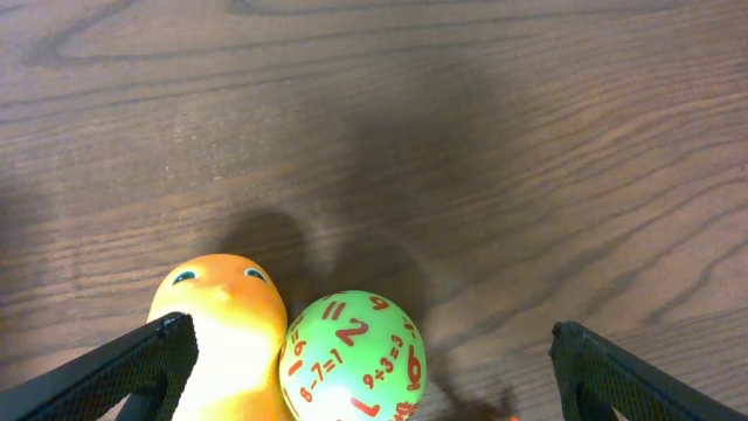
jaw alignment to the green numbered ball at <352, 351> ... Left by 1 centimeter, then down by 4 centimeters
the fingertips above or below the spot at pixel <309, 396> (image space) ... Above
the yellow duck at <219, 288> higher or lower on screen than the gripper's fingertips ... Higher
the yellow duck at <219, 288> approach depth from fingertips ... 6 centimeters
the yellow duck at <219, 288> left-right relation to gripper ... Left
